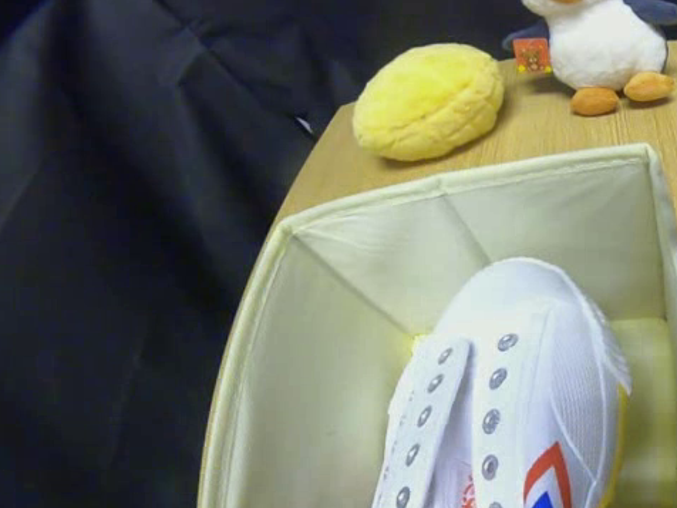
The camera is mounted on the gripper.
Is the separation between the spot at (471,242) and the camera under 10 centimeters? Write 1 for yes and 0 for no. 0
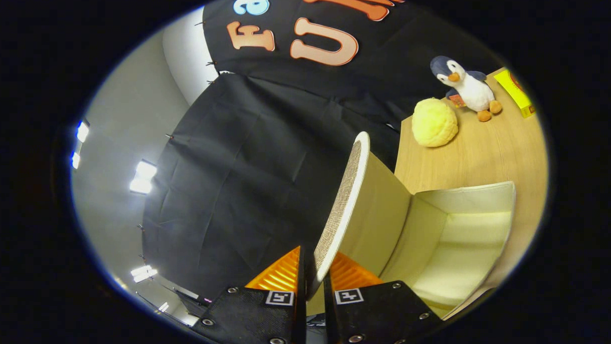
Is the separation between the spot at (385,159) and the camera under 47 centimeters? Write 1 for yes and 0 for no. 0
